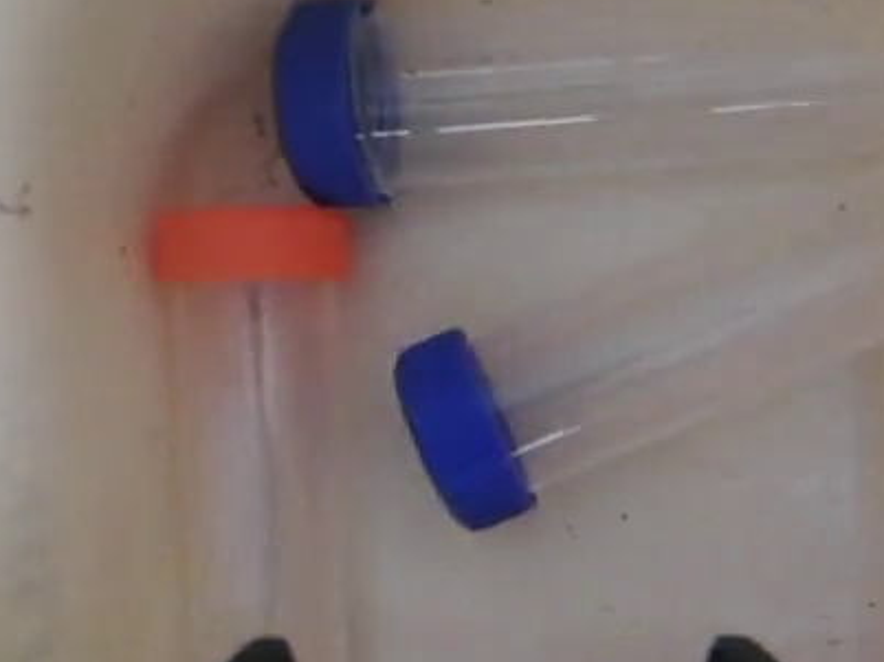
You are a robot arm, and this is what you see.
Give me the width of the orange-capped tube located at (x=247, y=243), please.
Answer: 1.4 cm
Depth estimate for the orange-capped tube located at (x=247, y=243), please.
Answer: 19.1 cm
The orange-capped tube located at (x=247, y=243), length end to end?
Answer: 3.6 cm
